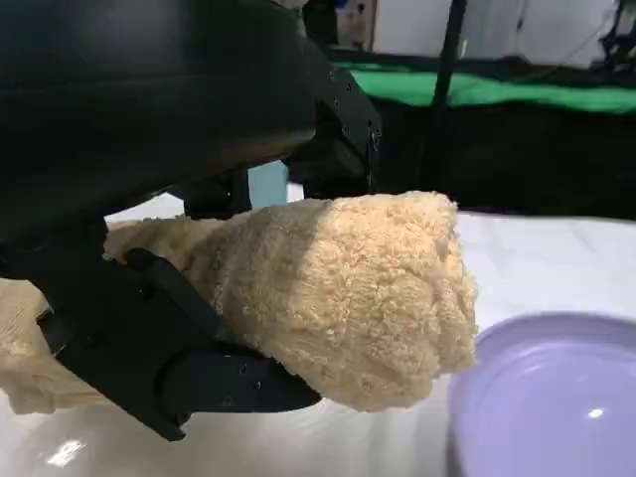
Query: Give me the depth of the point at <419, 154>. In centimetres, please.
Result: About 73.9 cm.
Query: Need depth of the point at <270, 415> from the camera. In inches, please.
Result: About 7.8 in.
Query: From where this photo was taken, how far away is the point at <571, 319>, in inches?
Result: About 9.5 in.
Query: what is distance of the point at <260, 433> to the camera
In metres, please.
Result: About 0.188 m.
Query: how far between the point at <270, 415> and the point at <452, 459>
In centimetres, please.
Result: About 8.9 cm.
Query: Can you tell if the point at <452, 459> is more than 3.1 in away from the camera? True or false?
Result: True.
